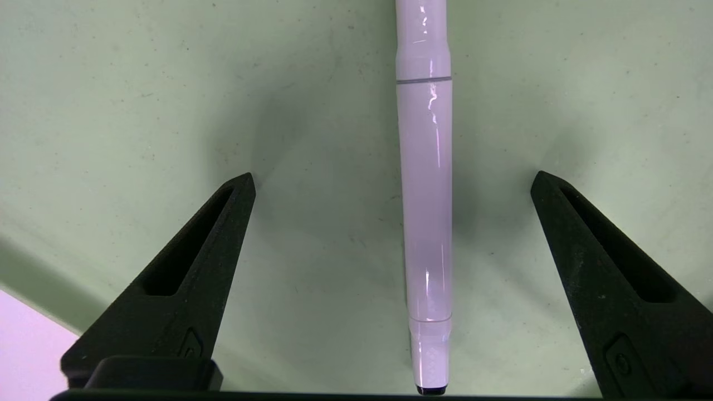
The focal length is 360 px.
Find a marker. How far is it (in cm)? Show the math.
Pixel: (425, 194)
Edge pixels: (402, 197), (452, 195)
Apparent span = sqrt((452 - 402)**2 + (197 - 195)**2) = 50 px
True span ~ 1.5 cm
Depth = focal length * true span / apparent span = 360 * 1.5 / 50 = 10.8 cm
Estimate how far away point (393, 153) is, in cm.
11.8
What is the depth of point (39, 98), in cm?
11.7
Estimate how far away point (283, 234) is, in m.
0.129
